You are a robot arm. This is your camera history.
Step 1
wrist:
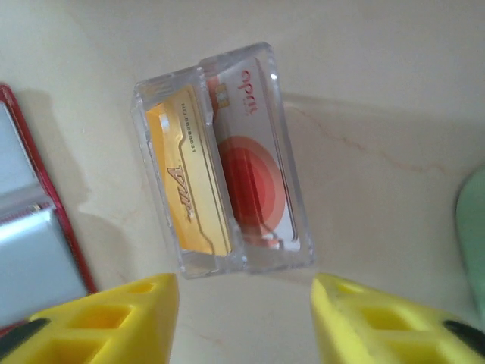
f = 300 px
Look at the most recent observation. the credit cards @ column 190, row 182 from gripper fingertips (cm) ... 7.8
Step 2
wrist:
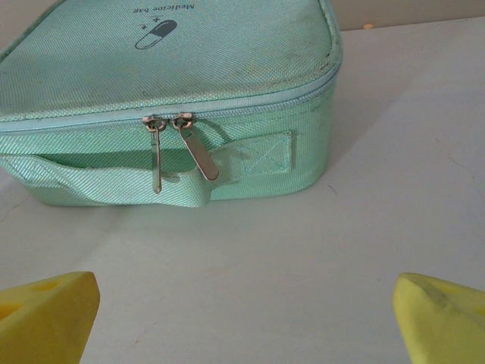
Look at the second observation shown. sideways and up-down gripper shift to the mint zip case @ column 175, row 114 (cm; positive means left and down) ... 3.7, -3.4
